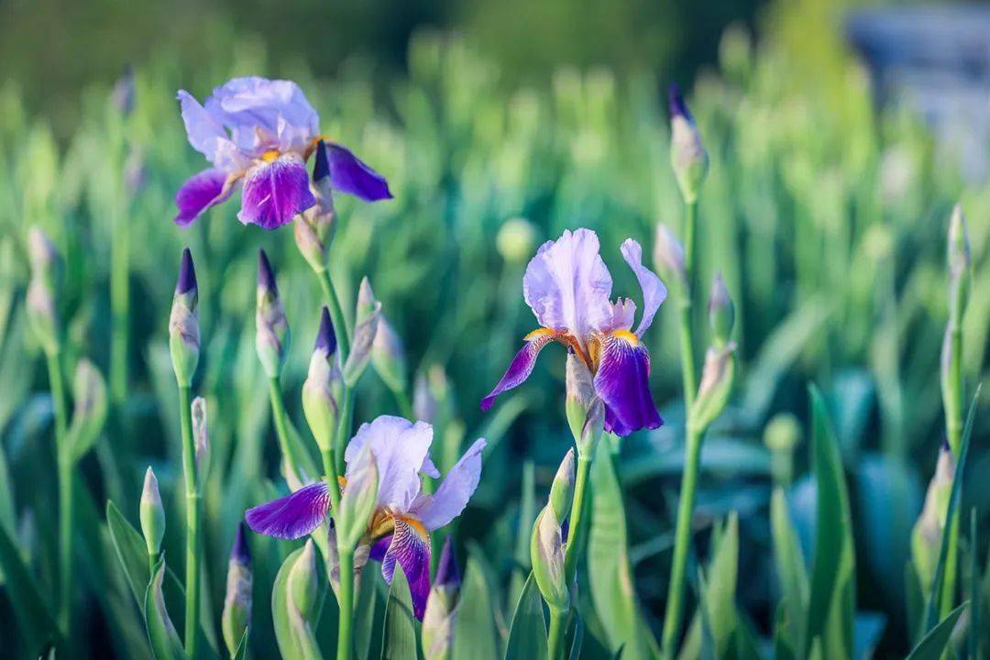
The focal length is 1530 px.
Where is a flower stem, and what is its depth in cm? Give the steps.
Location: (63, 490)
Edges: (56, 346), (67, 635)
Span in pixels = √((67 − 56)² + (635 − 346)²) = 289 px
Actual span ≈ 17.2 cm
Distance = focal length × actual span ÷ span in pixels = 1530 × 17.2 ÷ 289 = 91.1 cm
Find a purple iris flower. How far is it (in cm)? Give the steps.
Location: (391, 502)
Edges: (252, 528), (480, 477)
Span in pixels = √((480 − 252)² + (528 − 477)²) = 234 px
Actual span ≈ 10.7 cm
Distance = focal length × actual span ÷ span in pixels = 1530 × 10.7 ÷ 234 = 70.0 cm
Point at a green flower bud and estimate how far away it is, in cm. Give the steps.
Location: (184, 323)
Edges: (183, 386), (186, 247)
Span in pixels = √((186 − 183)² + (386 − 247)²) = 139 px
Actual span ≈ 6.7 cm
Distance = focal length × actual span ÷ span in pixels = 1530 × 6.7 ÷ 139 = 73.7 cm
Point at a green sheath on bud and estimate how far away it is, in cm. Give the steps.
Location: (151, 514)
Edges: (148, 467), (155, 556)
Span in pixels = √((155 − 148)² + (556 − 467)²) = 89 px
Actual span ≈ 4.3 cm
Distance = focal length × actual span ÷ span in pixels = 1530 × 4.3 ÷ 89 = 73.9 cm
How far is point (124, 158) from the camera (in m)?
1.221
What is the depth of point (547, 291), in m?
0.709
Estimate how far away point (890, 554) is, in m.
1.161
